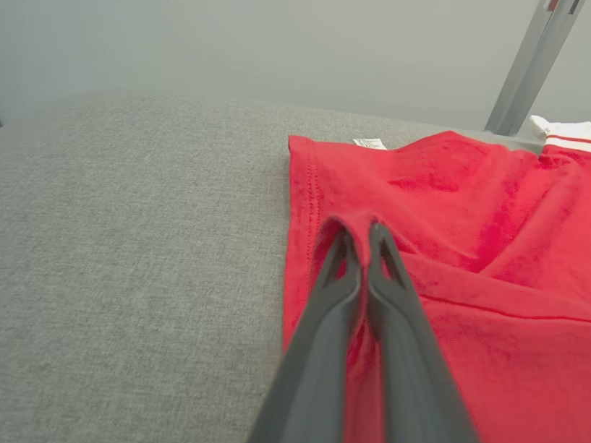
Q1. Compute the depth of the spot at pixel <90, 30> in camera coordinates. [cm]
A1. Roughly 60.6 cm

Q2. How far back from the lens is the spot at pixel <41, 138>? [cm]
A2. Roughly 29.4 cm

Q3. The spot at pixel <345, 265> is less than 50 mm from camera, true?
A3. No

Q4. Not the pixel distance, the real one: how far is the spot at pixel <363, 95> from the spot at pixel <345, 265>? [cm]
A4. Roughly 60.6 cm

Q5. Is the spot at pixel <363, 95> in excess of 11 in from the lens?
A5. Yes

